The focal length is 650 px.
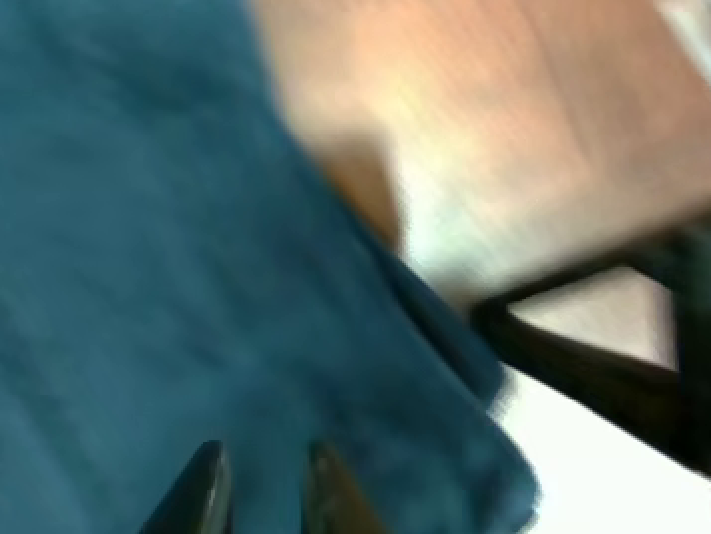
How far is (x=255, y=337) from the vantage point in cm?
20.5

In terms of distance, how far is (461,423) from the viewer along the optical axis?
0.750 feet

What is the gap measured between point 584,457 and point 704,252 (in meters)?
0.13

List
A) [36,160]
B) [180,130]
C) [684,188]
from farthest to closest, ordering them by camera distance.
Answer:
1. [684,188]
2. [180,130]
3. [36,160]

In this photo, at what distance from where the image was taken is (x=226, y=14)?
8.34 inches

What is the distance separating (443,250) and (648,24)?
0.18 m

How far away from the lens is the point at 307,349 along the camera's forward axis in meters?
0.21

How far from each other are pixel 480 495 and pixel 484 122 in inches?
5.53

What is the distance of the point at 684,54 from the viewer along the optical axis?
1.113 ft

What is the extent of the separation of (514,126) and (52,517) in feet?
0.72

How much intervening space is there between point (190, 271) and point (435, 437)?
0.326 feet

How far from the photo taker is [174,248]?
19.6cm

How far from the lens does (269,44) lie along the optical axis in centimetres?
22.0

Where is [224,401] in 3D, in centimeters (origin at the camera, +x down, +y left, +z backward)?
(4.2, 4.1, -19.8)

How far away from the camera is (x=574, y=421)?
0.27 metres

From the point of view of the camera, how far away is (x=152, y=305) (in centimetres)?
19.2

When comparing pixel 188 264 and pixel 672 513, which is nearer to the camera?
pixel 188 264

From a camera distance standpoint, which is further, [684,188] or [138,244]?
[684,188]

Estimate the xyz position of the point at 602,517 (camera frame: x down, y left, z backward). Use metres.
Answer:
(0.097, -0.094, -0.267)

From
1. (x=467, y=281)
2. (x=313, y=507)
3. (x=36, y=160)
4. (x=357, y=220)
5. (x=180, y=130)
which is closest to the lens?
(x=313, y=507)

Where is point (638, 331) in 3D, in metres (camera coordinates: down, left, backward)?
(0.027, -0.119, -0.293)

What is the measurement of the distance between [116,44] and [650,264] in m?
0.16
